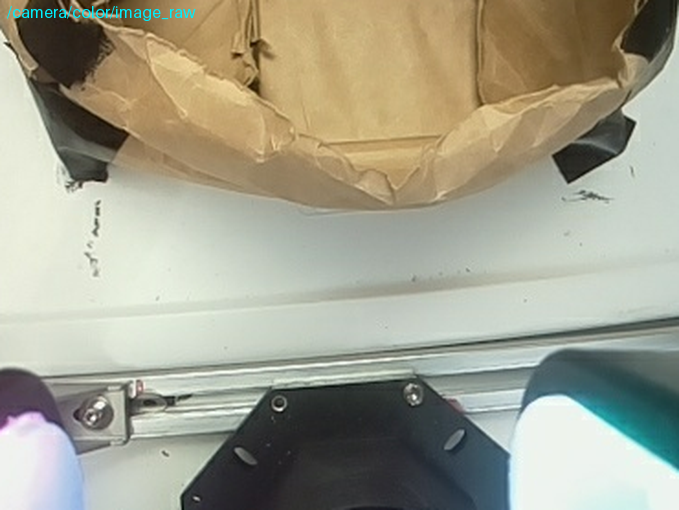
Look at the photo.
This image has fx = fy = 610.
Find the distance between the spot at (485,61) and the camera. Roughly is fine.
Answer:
Judging by eye, the spot at (485,61) is 11 inches from the camera.
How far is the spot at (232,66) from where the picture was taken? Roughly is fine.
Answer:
The spot at (232,66) sits 11 inches from the camera.
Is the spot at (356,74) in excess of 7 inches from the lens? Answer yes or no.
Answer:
yes
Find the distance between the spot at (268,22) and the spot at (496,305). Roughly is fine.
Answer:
The estimated distance from the spot at (496,305) to the spot at (268,22) is 7 inches.
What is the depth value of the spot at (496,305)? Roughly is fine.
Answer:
The spot at (496,305) appears at a camera distance of 12 inches.
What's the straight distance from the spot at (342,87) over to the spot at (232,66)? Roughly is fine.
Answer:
The distance separating the spot at (342,87) and the spot at (232,66) is roughly 2 inches.
